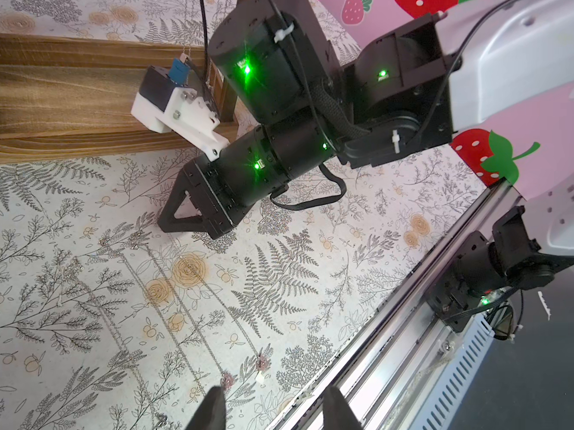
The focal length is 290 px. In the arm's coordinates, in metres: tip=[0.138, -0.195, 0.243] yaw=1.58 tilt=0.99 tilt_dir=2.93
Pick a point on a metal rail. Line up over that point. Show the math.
Metal rail: pixel (392, 366)
Going straight down, the gripper lands at: (210, 396)
Offset right in the picture ≈ 0.226 m
Offset up in the picture ≈ 0.029 m
Picture right, in the arm's axes = (cos(yaw), sin(yaw)) = (cos(1.58), sin(1.58)) = (-0.009, 1.000)
Picture up, in the arm's axes = (-sin(yaw), cos(yaw)) = (-1.000, -0.009)
Move = offset right * picture right + offset up * picture up = 0.226 * (-0.009, 1.000) + 0.029 * (-1.000, -0.009) = (-0.031, 0.226) m
Goal = tip + move = (0.138, -0.195) + (-0.031, 0.226) = (0.107, 0.031) m
Length of the move = sqrt((-0.031)^2 + 0.226^2) = 0.228 m
Already lined up (within 0.02 m)? 0.228 >= 0.02, so no
